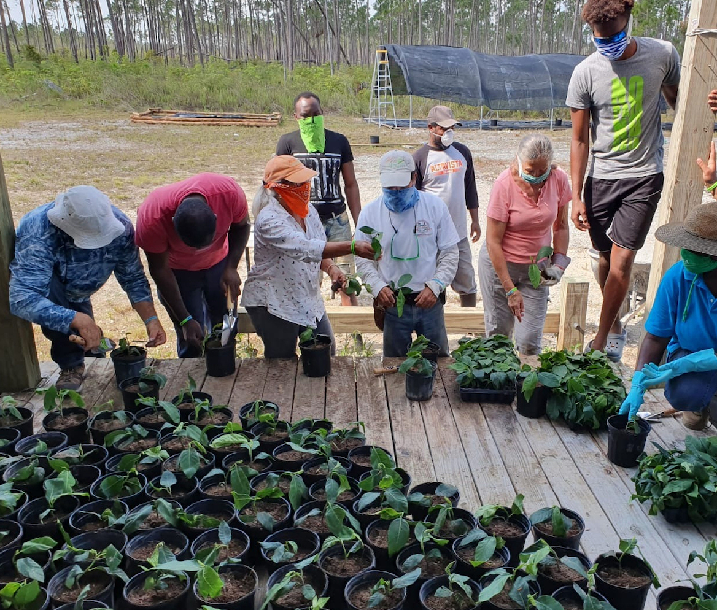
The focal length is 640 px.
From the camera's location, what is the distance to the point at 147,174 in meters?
11.0

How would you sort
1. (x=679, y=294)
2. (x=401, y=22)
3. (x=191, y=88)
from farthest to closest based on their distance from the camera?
(x=401, y=22) > (x=191, y=88) > (x=679, y=294)

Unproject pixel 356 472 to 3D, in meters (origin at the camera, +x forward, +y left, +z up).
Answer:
(2.47, 0.01, -0.65)

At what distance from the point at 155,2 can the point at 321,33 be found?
8.89 m

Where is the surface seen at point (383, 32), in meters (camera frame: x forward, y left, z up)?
(41.55, -1.62, 17.63)

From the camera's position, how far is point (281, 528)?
2.16 metres

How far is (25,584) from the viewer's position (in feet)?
5.66

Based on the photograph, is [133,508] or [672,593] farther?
[133,508]

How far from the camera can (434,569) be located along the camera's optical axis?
196 centimetres

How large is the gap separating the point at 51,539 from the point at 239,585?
61 centimetres

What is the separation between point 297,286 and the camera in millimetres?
3434

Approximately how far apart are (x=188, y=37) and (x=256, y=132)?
14.9 m

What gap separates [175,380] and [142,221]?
33.7 inches

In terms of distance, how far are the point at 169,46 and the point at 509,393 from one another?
4455cm

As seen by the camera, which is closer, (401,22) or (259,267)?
(259,267)

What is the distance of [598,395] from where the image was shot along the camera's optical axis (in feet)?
9.54

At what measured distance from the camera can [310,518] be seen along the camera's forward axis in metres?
2.23

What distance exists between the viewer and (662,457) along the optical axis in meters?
2.38

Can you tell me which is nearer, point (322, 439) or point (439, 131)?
point (322, 439)

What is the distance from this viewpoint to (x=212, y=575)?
1709mm

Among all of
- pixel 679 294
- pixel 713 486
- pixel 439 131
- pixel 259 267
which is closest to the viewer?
pixel 713 486

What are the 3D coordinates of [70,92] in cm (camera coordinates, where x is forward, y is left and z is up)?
(2136, 947, 699)

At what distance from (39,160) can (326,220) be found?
31.7ft
